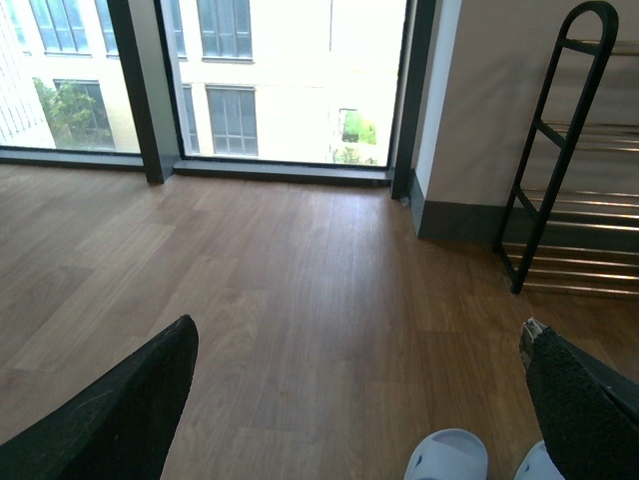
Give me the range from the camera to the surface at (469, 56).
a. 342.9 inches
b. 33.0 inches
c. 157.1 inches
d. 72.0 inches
b
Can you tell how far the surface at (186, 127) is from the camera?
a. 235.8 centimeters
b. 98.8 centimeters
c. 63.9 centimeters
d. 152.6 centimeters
d
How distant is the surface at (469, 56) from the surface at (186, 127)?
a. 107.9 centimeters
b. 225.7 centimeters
a
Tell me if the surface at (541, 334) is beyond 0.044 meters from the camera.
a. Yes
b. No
a
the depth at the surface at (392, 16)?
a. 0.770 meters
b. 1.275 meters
b
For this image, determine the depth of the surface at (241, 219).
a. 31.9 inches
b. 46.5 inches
b
